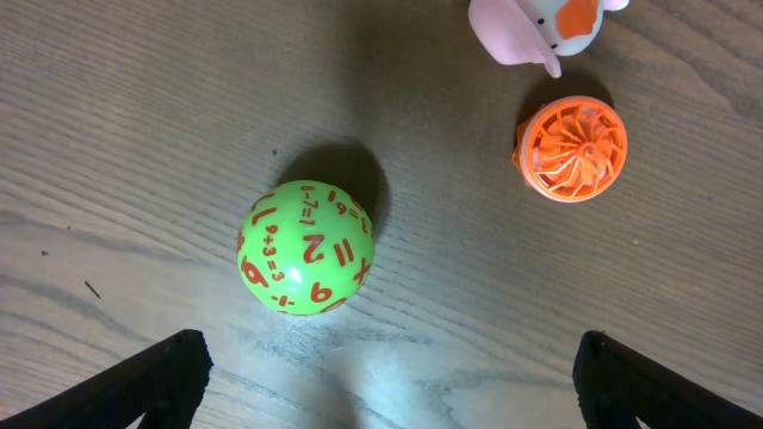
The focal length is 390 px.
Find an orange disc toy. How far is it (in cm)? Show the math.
Location: (570, 150)
Opposite edges: (528, 182), (618, 115)
Size in the image = √((618 - 528)² + (182 - 115)²) = 112 px
Real size ≈ 5.2 cm
Depth = focal length × real size / size in the image = 390 × 5.2 / 112 = 18.1 cm
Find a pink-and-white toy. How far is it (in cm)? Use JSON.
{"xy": [531, 30], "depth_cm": 16.1}
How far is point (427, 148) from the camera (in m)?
0.214
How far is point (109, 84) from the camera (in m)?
0.209
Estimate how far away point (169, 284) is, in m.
0.236
